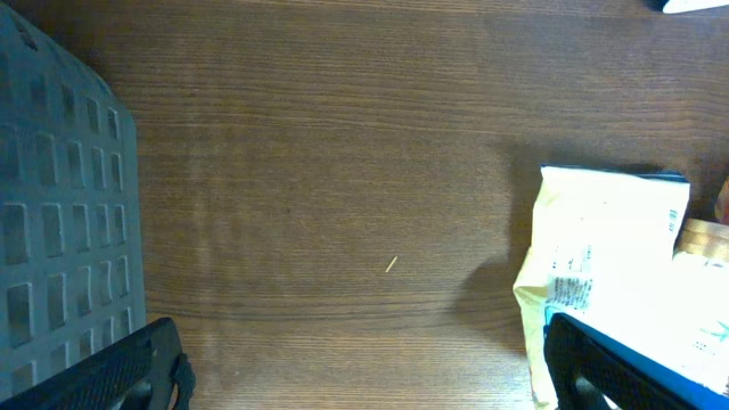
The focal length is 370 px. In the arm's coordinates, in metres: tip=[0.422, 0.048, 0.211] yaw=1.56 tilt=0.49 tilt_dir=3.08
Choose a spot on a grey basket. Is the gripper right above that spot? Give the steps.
Grey basket: at (72, 280)
Spot straight below the gripper: (358, 253)
Gap right in the picture ≈ -0.159 m
Gap up in the picture ≈ -0.005 m
Picture right, in the arm's axes = (cos(yaw), sin(yaw)) = (cos(1.56), sin(1.56)) = (0.011, 1.000)
Picture up, in the arm's axes = (-sin(yaw), cos(yaw)) = (-1.000, 0.011)
Move = gap right × picture right + gap up × picture up = -0.159 × (0.011, 1.000) + (-0.005) × (-1.000, 0.011) = (0.003, -0.159) m
Target = tip + move = (0.422, 0.048) + (0.003, -0.159) = (0.425, -0.111) m
Length of the move = √(0.003² + (-0.159)²) = 0.159 m
Lined up (within 0.02 m)? 0.159 ≥ 0.02, so no
